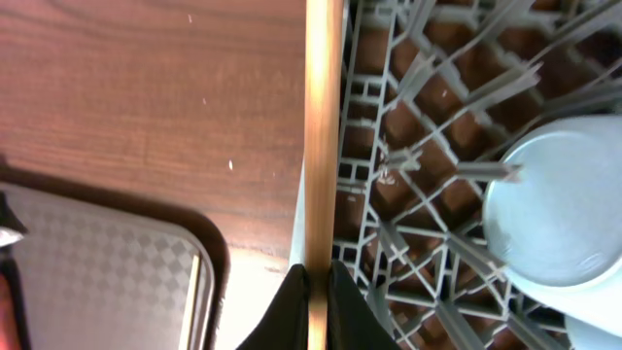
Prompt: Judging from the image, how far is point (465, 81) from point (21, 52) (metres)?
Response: Around 0.424 m.

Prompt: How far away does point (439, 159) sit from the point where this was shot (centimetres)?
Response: Around 25.4 cm.

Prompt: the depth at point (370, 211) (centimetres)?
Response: Around 25.6 cm.

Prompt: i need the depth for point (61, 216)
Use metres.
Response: Around 0.310 m.

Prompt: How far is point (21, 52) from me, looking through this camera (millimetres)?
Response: Around 317 mm.

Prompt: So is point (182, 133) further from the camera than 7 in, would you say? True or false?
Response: True.

